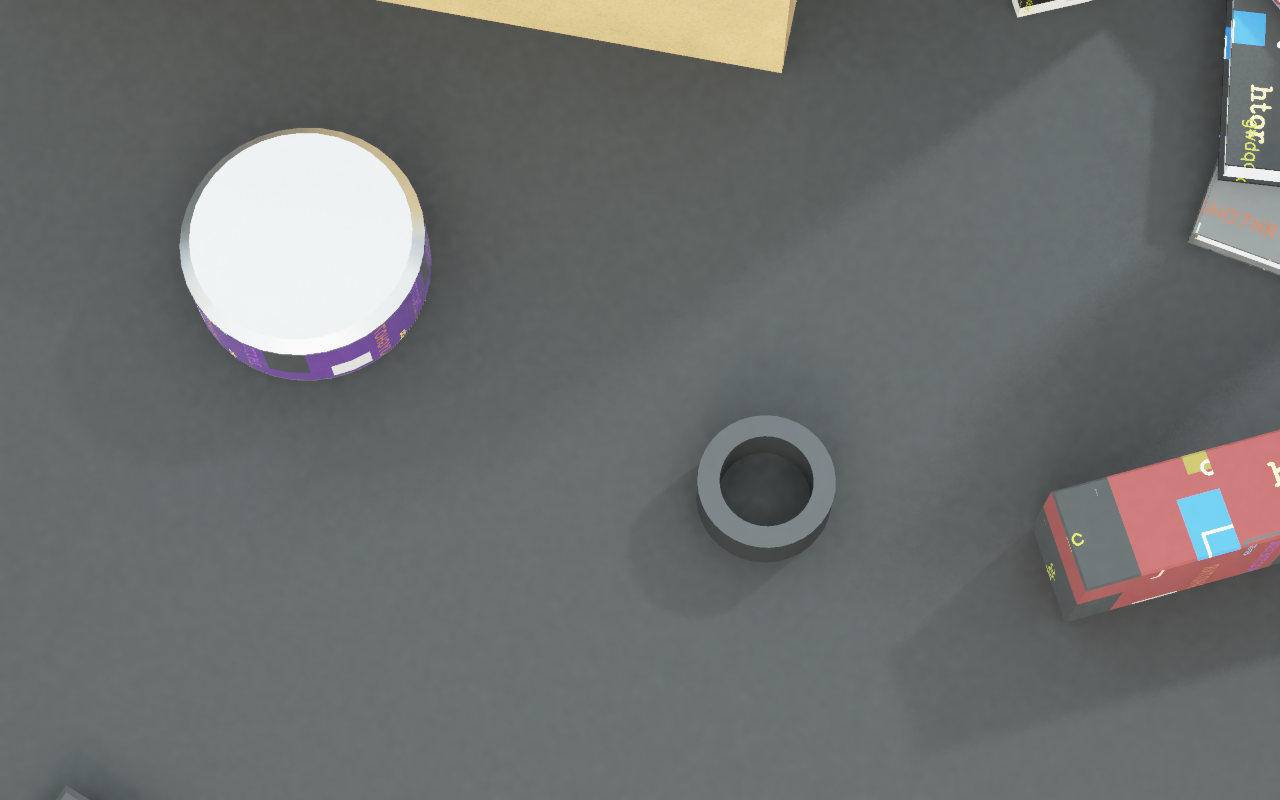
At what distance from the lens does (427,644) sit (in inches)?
33.12

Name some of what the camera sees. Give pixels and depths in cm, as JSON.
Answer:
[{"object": "can", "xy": [306, 253], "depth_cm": 85.0}]

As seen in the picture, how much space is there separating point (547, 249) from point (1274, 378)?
0.26 m

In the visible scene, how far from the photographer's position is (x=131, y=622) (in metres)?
0.84

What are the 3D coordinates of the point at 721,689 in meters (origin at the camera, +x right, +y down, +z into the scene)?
(0.028, 0.098, 0.836)

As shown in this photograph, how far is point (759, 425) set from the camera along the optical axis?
846 millimetres

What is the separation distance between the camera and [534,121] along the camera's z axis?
0.90 m

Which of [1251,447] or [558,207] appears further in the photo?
[558,207]

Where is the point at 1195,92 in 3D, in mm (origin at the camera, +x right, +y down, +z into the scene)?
(204, -113, 907)

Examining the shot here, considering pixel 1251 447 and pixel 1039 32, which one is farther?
pixel 1039 32

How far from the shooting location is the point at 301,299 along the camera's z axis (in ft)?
2.77

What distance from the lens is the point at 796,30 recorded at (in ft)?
3.00

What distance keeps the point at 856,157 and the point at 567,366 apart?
0.432 feet

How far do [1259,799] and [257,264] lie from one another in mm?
383

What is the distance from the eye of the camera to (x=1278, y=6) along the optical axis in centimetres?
89.1

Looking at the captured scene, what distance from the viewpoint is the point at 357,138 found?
0.87 meters

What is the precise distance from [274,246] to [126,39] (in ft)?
0.40
